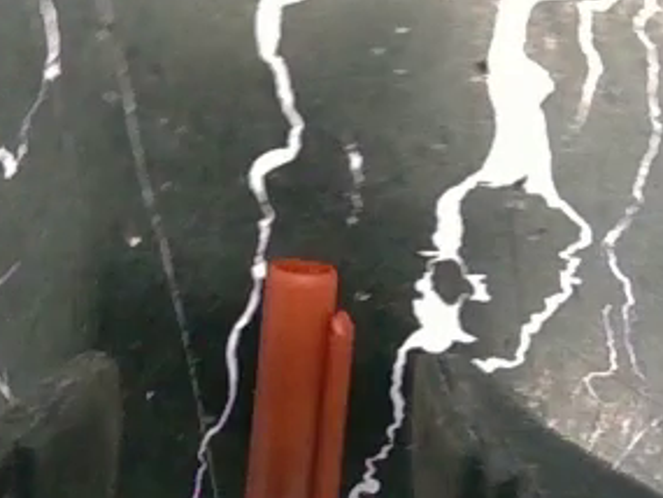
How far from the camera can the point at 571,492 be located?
8.9 centimetres

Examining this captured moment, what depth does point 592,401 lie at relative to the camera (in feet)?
0.533

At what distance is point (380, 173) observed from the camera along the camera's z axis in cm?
15.6

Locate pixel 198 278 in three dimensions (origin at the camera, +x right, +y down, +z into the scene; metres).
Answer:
(-0.021, 0.005, 0.160)

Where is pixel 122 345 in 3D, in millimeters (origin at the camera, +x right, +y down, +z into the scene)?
(-34, 16, 163)

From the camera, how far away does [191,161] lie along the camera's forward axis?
0.513ft

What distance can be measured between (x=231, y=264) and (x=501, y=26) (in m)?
0.055

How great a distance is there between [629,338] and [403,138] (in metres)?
0.048

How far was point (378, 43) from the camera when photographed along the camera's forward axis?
152 mm

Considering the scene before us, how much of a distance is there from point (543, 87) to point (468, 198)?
2.0 cm

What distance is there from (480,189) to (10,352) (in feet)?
0.262

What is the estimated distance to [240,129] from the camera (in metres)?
0.155

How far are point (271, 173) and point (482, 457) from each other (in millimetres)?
70

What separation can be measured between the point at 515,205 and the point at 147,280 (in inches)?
2.32

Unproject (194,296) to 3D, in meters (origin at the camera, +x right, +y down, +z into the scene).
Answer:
(-0.022, 0.008, 0.161)

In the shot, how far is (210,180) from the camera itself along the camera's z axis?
157 millimetres

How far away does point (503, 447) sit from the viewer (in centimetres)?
10.2

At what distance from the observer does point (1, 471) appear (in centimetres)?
9.4
